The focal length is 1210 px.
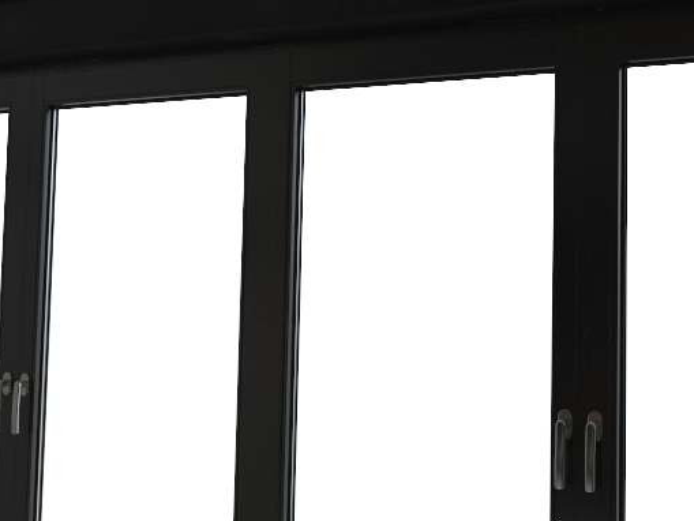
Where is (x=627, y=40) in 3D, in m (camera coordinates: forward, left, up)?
(3.18, -0.74, 0.58)

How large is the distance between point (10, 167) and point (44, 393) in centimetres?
80

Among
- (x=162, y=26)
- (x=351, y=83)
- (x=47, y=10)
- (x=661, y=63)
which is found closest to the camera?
(x=661, y=63)

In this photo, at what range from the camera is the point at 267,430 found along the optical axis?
3.67m

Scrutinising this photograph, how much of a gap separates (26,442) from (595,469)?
2.00 meters

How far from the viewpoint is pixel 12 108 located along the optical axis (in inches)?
167

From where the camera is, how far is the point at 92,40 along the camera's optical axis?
13.2 feet

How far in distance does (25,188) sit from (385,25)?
4.85 feet

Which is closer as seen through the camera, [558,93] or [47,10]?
[558,93]

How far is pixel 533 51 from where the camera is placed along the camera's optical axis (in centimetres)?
330

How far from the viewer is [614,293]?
317 cm

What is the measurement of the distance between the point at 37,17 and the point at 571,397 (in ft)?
7.41

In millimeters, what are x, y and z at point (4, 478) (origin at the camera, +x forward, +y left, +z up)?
(4173, 1174, -743)

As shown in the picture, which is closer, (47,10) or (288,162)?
(288,162)

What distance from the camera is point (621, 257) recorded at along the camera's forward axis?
3185 millimetres

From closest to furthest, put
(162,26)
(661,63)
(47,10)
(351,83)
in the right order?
(661,63) < (351,83) < (162,26) < (47,10)

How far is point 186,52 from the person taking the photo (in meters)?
3.89

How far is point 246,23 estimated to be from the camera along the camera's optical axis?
3.72m

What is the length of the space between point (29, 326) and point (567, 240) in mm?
1934

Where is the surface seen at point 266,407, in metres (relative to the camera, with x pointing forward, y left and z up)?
(3.67, 0.24, -0.44)

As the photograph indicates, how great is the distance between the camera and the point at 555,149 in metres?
3.26

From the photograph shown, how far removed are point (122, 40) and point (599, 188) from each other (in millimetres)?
1692

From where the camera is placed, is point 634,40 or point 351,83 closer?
point 634,40
